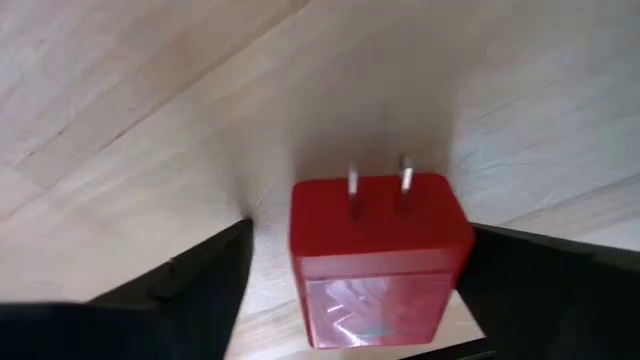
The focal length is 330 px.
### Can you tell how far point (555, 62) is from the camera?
~76mm

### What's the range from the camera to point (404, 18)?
~69mm

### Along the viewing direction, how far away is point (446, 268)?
~78mm

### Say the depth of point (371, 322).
~92mm

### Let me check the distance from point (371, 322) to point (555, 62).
~81mm

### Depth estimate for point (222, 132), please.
~86mm

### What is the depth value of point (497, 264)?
~77mm

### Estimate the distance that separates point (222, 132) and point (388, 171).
~48mm

